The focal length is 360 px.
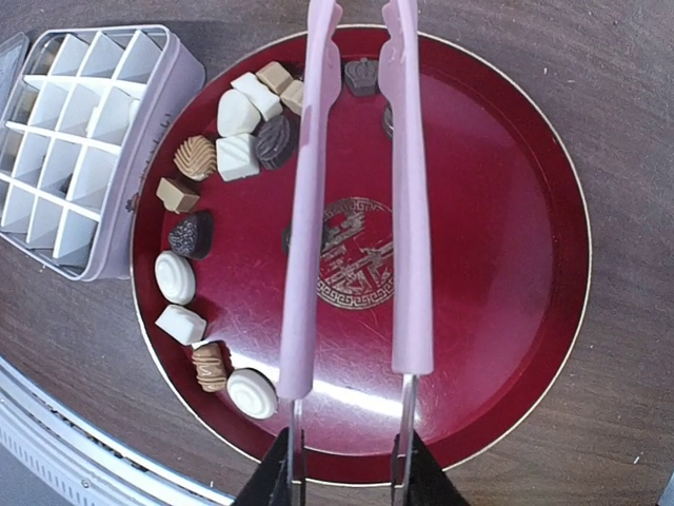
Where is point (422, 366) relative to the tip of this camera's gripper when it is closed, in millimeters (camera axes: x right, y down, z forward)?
(15, -31, -22)

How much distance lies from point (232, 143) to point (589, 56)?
291mm

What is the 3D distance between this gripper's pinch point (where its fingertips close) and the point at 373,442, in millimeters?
150

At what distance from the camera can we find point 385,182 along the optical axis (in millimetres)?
225

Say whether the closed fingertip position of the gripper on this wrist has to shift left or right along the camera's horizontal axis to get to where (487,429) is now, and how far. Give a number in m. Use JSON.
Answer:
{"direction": "right", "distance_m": 0.093}

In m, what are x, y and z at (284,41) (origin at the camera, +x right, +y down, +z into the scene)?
(-0.038, -0.139, 0.209)

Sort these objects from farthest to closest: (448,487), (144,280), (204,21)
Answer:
(204,21)
(144,280)
(448,487)

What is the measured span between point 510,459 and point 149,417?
282mm

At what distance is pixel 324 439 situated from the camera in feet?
0.730

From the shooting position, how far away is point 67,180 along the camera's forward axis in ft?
0.714

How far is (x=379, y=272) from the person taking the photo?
0.222 m

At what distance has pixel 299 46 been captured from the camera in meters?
0.215

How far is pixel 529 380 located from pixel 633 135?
21.0cm

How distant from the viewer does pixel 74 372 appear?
0.248m

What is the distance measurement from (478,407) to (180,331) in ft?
0.664

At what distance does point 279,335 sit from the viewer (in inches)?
8.96

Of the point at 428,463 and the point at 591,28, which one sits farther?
the point at 591,28

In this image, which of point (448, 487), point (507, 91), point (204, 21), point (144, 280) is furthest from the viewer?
point (204, 21)

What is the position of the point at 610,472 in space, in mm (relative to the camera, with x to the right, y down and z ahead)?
(227, 188, 202)

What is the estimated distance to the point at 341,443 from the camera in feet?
0.727

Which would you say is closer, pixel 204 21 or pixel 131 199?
pixel 131 199

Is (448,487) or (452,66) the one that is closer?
(448,487)

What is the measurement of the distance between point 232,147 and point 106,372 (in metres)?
0.213

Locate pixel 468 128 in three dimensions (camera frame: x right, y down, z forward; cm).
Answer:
(8.5, -8.2, 22.2)

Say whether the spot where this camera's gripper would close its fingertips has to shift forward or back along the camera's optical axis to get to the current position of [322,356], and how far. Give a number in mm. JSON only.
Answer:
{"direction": "forward", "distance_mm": 133}

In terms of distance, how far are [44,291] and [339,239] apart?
0.283 meters

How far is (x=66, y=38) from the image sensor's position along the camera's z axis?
20.5cm
